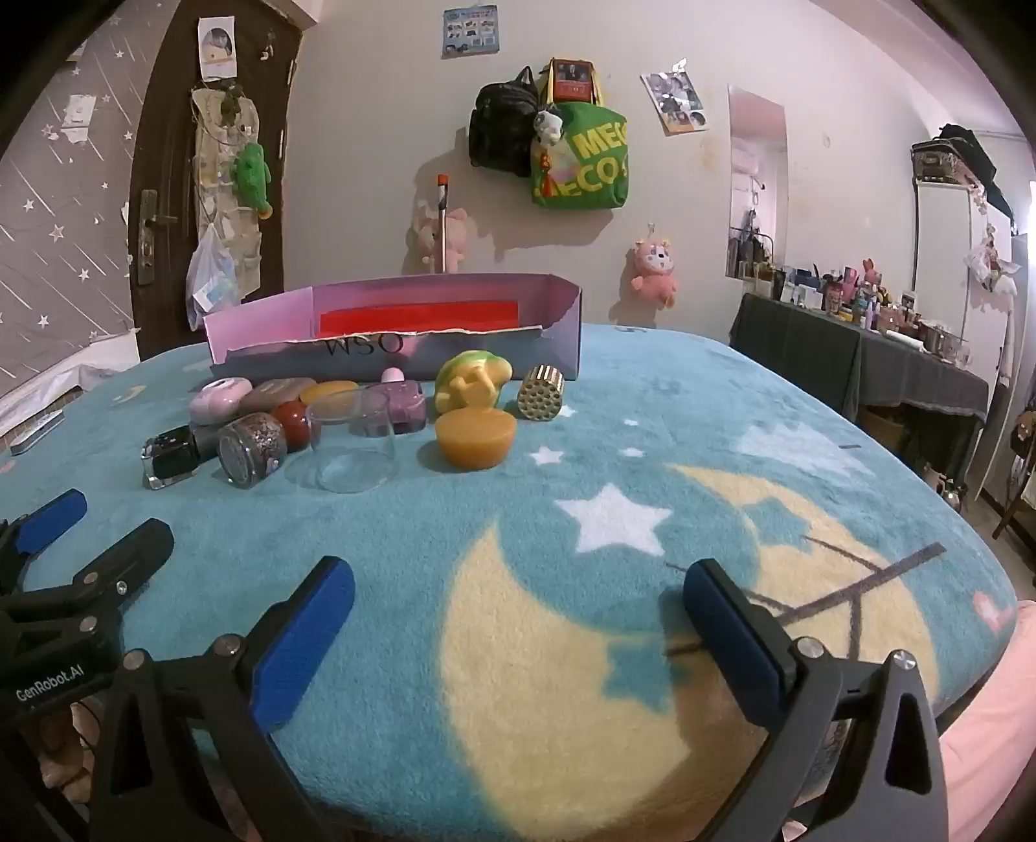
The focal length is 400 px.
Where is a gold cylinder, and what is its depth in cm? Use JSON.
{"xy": [541, 392], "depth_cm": 21.7}
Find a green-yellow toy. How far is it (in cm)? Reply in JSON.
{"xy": [473, 383], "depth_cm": 20.8}
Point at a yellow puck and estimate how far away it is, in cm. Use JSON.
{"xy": [476, 438], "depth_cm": 16.8}
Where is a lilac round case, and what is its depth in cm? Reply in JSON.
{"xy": [221, 399], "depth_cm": 21.0}
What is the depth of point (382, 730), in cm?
7.0
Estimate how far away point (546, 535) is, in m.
0.14
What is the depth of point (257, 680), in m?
0.05
